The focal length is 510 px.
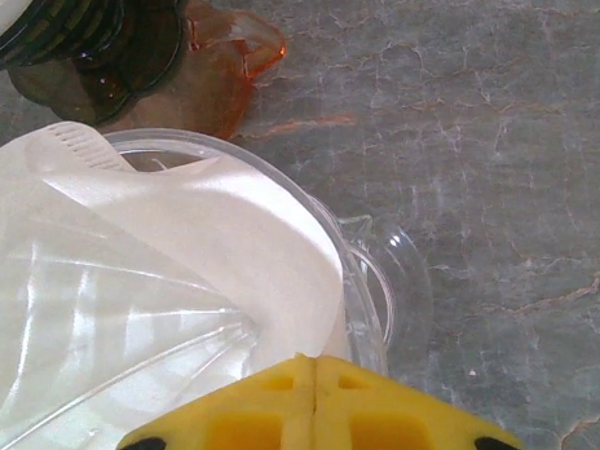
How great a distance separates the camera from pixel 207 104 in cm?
26.7

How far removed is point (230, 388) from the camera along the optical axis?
80 millimetres

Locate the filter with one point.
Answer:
(132, 274)

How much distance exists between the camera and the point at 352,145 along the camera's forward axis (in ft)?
0.94

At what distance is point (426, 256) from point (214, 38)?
6.19 inches

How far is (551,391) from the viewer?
0.838 feet

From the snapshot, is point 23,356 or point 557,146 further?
point 557,146

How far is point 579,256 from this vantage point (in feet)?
0.83

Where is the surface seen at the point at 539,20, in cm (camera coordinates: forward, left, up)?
(26.3, -13.1, 11.2)

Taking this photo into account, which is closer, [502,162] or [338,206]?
[502,162]

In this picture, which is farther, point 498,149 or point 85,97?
point 498,149

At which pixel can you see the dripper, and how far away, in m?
[380,274], 0.281 m

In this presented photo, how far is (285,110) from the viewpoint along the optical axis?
30.0 centimetres

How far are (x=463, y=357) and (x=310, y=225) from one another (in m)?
0.19

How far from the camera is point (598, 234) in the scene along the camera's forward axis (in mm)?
252

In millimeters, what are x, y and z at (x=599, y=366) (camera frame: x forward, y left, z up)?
(250, -149, -71)

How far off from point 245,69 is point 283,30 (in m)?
0.05

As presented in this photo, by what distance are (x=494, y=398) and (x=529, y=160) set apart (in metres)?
0.13

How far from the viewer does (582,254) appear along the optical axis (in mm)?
254
